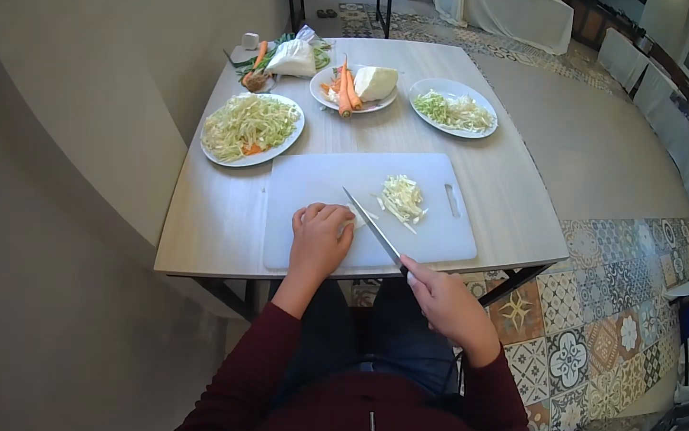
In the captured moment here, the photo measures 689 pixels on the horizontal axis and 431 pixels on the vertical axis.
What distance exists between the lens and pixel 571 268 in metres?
1.197

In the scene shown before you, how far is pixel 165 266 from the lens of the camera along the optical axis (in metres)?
0.432

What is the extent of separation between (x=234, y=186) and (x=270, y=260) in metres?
0.173

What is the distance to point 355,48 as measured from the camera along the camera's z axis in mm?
806

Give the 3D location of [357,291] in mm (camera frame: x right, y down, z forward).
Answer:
(54, 307, 1156)

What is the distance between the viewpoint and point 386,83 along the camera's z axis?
1.962ft

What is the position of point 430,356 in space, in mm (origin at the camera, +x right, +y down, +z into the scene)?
(168, 264, 492)

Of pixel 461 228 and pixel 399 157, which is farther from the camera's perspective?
pixel 399 157

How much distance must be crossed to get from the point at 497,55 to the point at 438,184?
2.716m

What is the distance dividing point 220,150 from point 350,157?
257 mm

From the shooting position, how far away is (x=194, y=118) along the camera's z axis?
633 mm

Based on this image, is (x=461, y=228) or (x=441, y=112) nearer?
(x=461, y=228)

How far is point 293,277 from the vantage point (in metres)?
0.397

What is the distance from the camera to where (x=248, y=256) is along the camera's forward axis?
0.452m

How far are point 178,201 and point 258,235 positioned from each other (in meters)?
0.192

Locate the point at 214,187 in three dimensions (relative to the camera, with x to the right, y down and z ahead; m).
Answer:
(-0.248, -0.054, 0.522)

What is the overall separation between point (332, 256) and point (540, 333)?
119.6 centimetres

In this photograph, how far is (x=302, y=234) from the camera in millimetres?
428

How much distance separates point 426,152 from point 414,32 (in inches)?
103.76

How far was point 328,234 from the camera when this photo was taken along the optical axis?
0.415m
